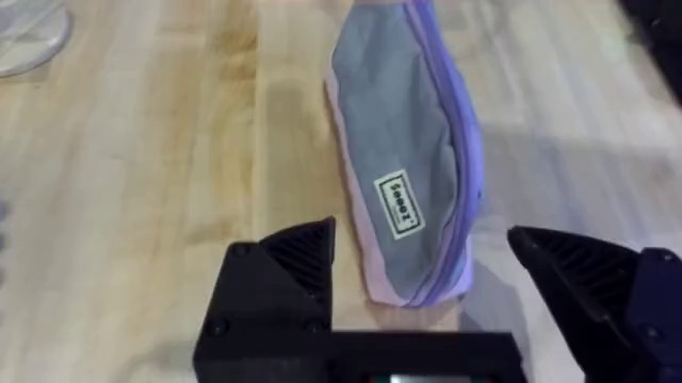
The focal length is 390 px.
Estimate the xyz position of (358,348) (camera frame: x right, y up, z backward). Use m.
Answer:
(0.006, -0.041, -0.104)

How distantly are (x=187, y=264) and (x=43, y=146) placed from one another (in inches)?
5.83

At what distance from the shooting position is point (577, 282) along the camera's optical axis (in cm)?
15.8

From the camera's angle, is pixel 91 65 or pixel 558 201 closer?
pixel 558 201

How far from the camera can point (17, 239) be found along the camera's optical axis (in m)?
0.261

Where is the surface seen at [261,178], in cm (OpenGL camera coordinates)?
(-5.7, 1.3, -28.8)

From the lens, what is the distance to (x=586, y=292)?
0.152m

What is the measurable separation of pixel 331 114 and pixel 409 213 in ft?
0.428

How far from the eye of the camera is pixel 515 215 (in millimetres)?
287

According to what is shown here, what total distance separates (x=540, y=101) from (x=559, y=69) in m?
0.045

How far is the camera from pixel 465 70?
1.121 ft

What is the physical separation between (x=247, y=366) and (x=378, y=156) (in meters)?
0.158

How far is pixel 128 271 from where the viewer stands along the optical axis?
0.841ft

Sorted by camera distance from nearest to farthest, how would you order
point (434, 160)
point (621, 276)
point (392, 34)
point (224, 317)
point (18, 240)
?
point (224, 317) < point (621, 276) < point (434, 160) < point (392, 34) < point (18, 240)

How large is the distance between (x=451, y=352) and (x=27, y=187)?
0.310m

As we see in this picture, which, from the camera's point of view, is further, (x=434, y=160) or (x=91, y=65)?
(x=91, y=65)

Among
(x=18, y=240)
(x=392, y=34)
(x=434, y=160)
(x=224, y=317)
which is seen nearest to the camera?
(x=224, y=317)

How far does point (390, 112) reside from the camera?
9.15 inches

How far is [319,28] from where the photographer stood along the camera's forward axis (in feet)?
1.158

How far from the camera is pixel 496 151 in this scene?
309mm

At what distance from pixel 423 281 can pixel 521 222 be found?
11.4 cm

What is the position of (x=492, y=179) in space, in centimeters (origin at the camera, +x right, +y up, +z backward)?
(11.9, 1.3, -29.8)

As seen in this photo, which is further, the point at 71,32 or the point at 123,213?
the point at 71,32
